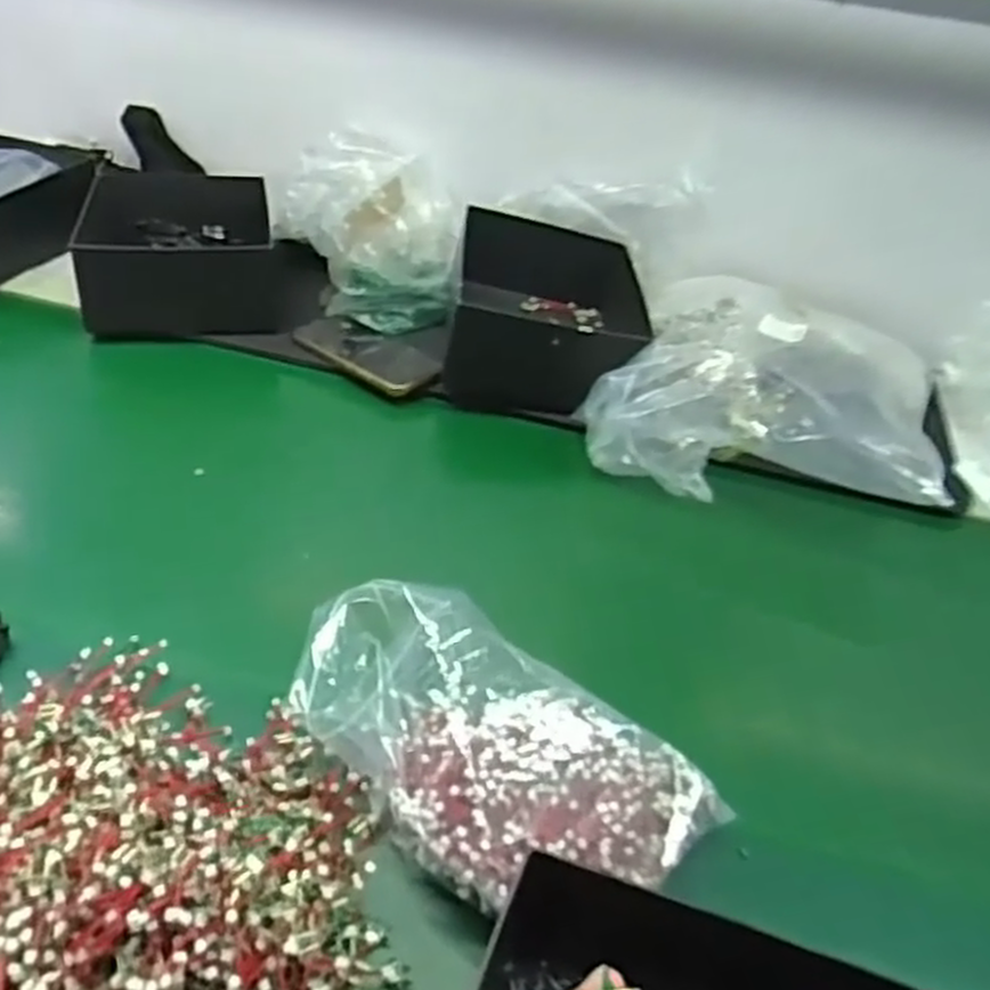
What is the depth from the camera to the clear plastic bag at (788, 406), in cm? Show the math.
Edge pixels: (592, 387), (928, 397)
Real span across the line of sight ≈ 30.5 cm
Span in the image = √((928 - 592)² + (397 - 387)²) = 336 px
Focal length ≈ 910 px
Distance from the camera = focal length · real span / span in the image = 910 · 30.5 / 336 = 82.6 cm
